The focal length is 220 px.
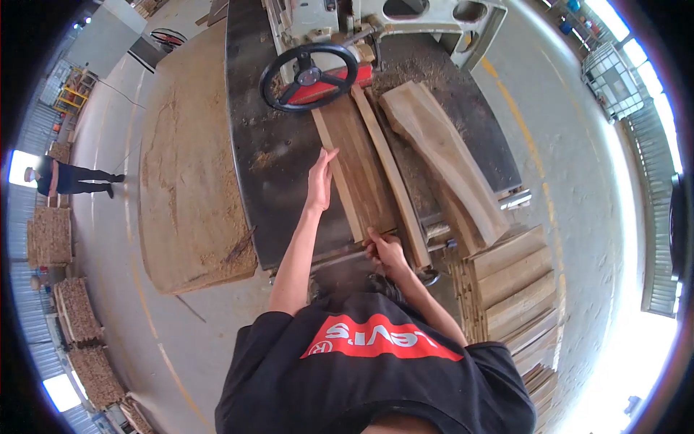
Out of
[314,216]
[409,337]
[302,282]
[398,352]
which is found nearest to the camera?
[398,352]

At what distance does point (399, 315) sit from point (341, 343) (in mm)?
152

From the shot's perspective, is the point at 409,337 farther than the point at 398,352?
Yes

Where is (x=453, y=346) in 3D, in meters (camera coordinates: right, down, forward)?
(0.159, 0.177, 0.268)

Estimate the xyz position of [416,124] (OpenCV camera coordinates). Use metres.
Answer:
(0.189, -0.280, 0.541)

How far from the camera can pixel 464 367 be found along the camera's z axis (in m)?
0.211

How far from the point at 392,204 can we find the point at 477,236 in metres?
0.256

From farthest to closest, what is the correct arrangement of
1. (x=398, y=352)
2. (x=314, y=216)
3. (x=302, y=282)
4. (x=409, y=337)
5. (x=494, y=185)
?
(x=494, y=185) > (x=314, y=216) > (x=302, y=282) > (x=409, y=337) > (x=398, y=352)

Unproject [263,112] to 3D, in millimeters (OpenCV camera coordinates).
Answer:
(-266, -367, 607)

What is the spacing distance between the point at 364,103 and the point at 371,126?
74 millimetres

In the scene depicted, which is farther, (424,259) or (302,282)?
(424,259)

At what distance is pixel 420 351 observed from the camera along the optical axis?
247mm

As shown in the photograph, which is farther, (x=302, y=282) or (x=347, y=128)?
(x=347, y=128)

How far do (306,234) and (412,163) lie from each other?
1.144 ft

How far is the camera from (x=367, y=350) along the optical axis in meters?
0.247

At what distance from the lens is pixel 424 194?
1.912 ft

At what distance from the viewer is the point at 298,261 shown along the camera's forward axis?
0.450 metres

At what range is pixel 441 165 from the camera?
1.764ft

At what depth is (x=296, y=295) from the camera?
410 mm

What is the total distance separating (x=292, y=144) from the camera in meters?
0.607

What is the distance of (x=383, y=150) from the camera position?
53.8 centimetres

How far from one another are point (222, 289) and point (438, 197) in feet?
4.836

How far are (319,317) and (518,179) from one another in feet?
2.386
